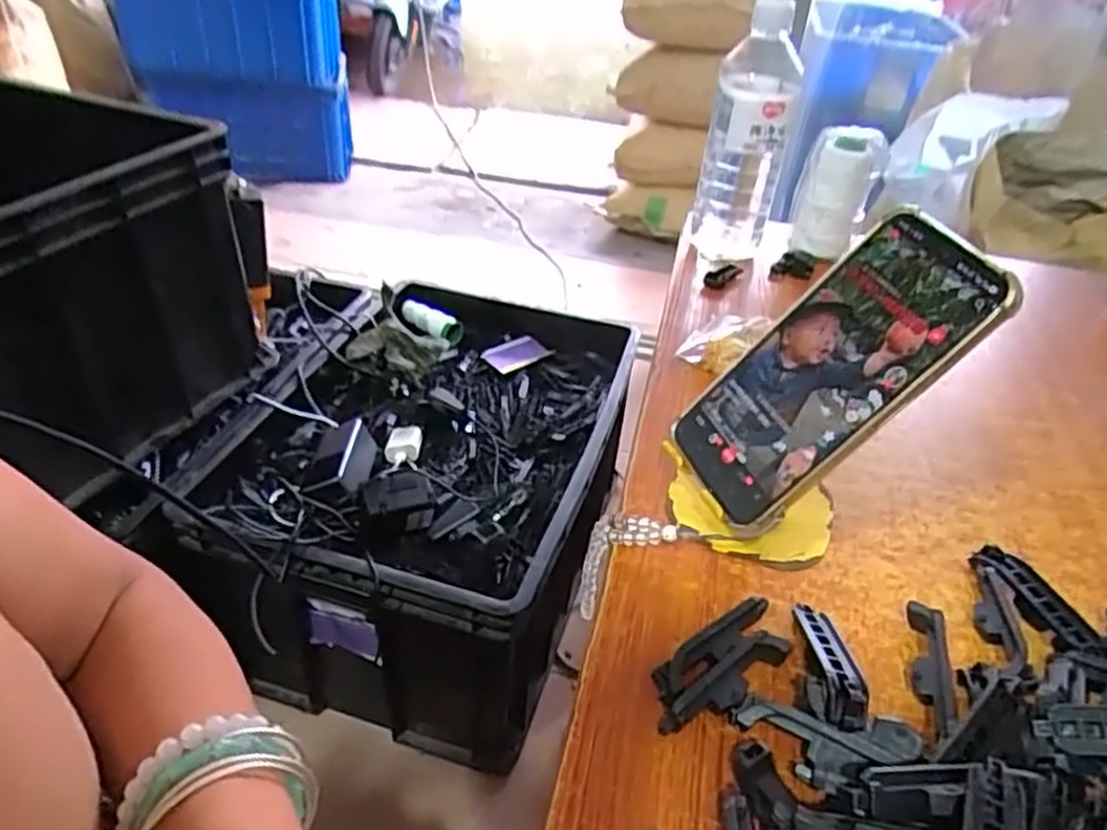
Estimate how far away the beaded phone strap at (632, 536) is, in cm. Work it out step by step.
Edges: (581, 617), (679, 526)
True size across the view: about 7.5 cm
Apparent size = sqrt((679 - 581)^2 + (617 - 526)^2) = 134 px
Focal length: about 750 px
Depth = focal length * true size / apparent size = 750 * 7.5 / 134 = 42.0 cm
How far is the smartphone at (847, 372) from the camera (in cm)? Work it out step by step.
Edges: (700, 482), (973, 246)
True size across the view: about 18.0 cm
Apparent size = sqrt((973 - 700)^2 + (482 - 246)^2) = 361 px
Depth = focal length * true size / apparent size = 750 * 18.0 / 361 = 37.4 cm
